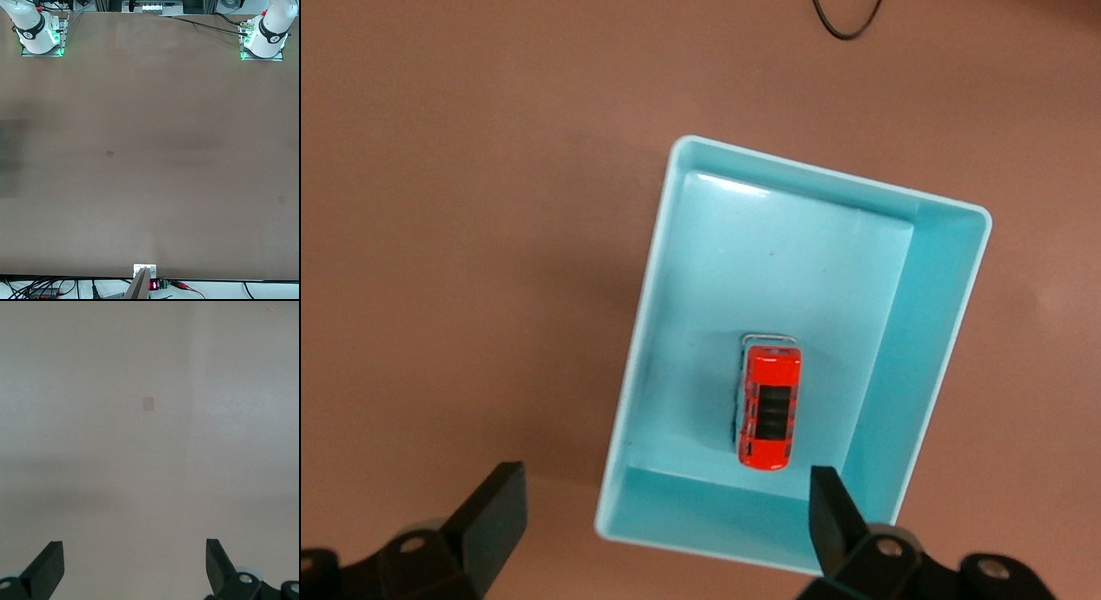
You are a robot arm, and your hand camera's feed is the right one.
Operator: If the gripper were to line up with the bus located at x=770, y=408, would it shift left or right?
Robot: Right
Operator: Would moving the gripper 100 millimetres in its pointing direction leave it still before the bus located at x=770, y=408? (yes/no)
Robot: Yes
